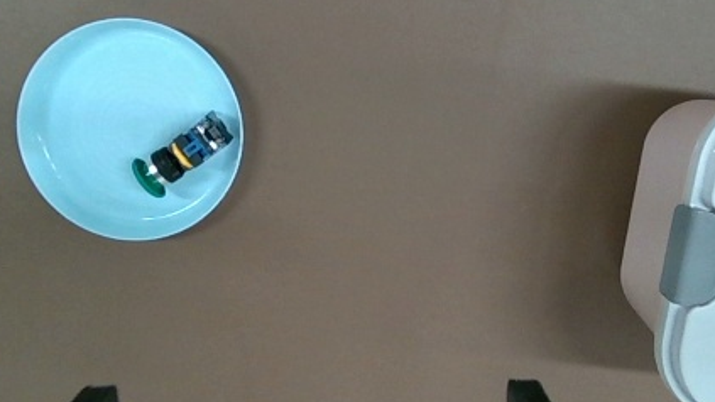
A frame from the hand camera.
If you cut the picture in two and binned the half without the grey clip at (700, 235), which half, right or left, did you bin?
Left.
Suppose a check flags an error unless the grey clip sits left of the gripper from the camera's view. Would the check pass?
No.
